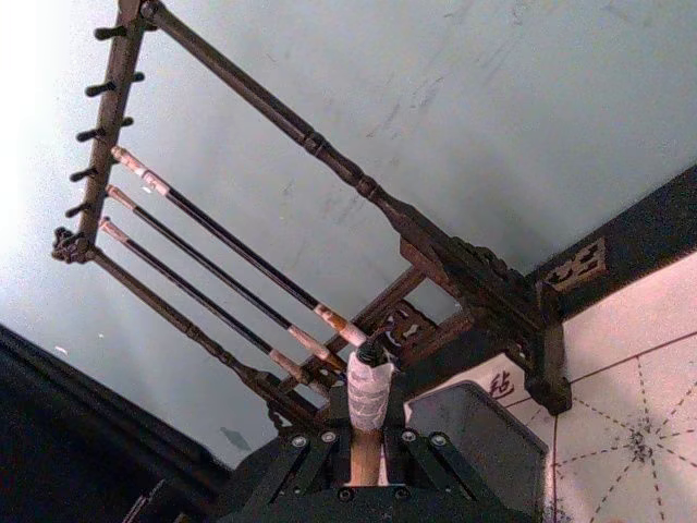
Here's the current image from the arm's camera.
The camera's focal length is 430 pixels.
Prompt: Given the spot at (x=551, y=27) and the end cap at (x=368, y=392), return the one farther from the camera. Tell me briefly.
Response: Probably the spot at (x=551, y=27).

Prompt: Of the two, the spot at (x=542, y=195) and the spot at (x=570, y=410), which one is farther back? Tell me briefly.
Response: The spot at (x=542, y=195) lies farther out.

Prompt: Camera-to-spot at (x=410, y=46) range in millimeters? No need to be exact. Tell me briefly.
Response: The camera is 310 mm from the spot at (x=410, y=46).

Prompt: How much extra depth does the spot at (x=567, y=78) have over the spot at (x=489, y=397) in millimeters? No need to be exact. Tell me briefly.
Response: 66 mm more distance.

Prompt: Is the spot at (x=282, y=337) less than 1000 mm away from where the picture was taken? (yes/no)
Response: yes

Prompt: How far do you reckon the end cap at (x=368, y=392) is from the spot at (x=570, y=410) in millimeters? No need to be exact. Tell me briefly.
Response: About 154 mm.

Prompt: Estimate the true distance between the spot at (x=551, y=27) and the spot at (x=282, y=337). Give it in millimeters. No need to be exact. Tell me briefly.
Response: Close to 456 mm.

